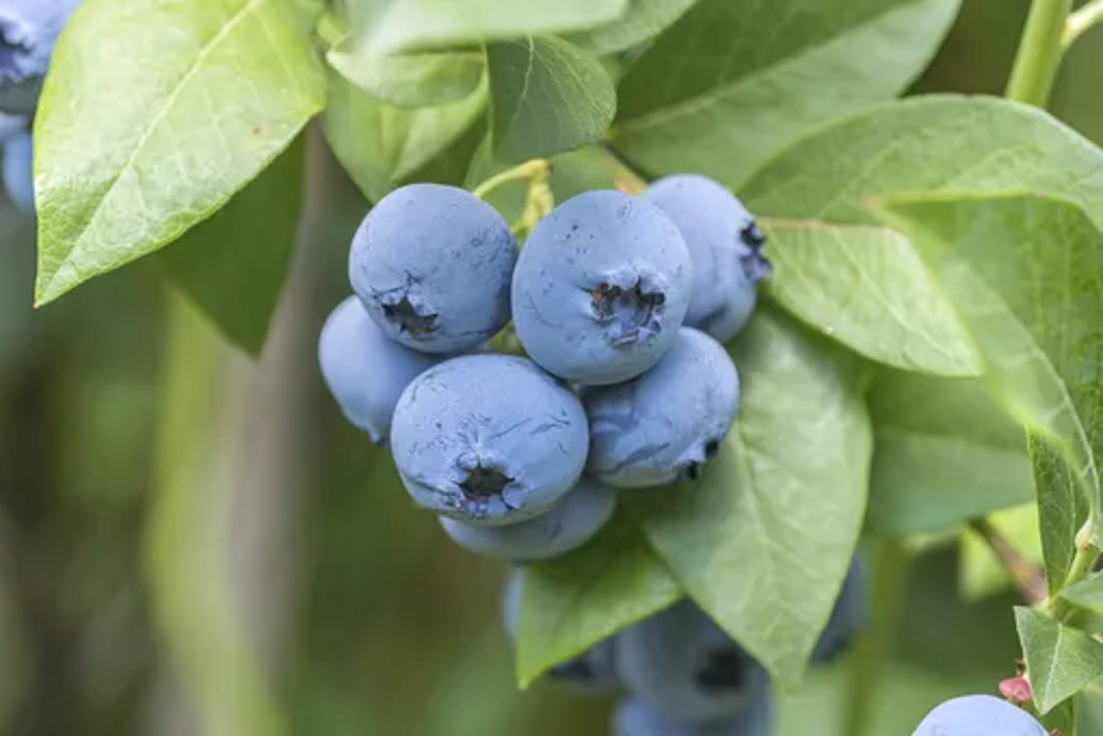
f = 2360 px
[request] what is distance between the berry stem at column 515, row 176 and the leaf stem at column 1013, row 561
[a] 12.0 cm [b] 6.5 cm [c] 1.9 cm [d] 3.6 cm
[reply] b
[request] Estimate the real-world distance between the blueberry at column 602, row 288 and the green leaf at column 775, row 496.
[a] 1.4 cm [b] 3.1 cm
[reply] b
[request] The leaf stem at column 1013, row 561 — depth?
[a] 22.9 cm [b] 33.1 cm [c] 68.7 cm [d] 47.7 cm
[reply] a
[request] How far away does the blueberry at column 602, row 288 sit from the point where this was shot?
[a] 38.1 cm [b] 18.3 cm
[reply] b
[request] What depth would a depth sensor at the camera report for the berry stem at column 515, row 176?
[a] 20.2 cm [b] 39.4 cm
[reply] a
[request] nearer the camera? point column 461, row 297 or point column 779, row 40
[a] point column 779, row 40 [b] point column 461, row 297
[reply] b
